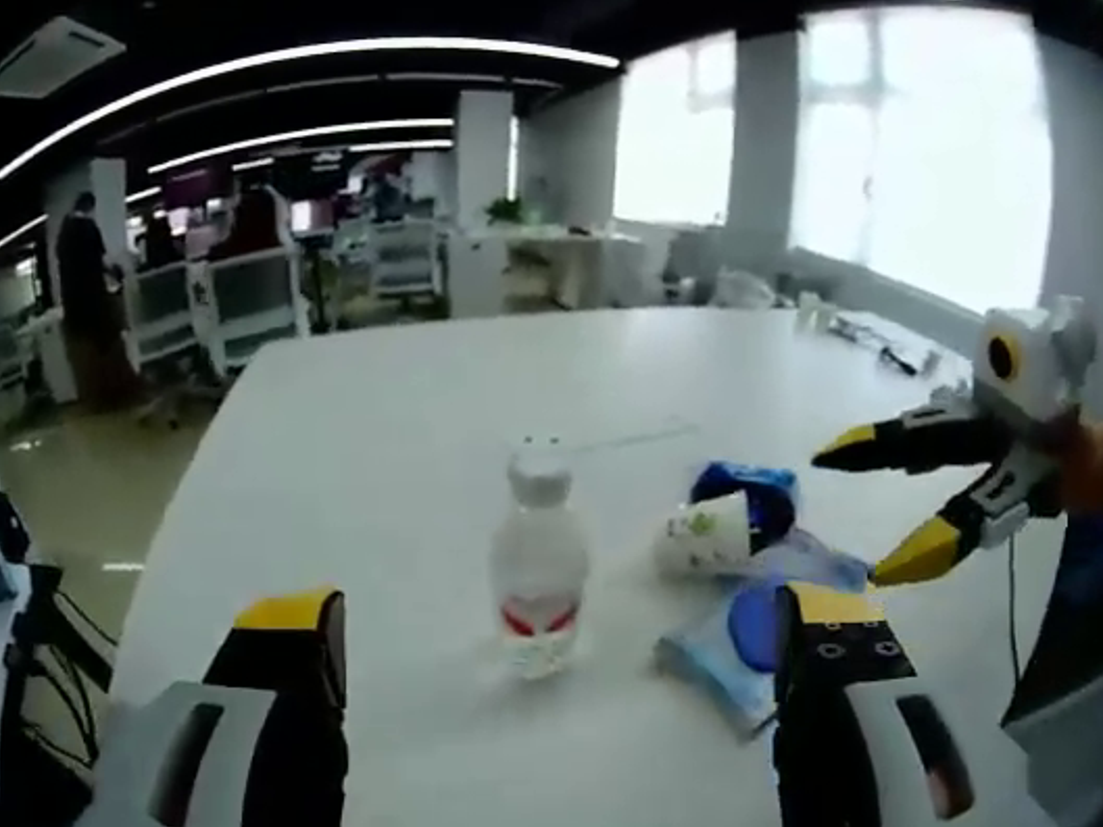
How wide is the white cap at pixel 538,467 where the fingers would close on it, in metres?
0.03 meters

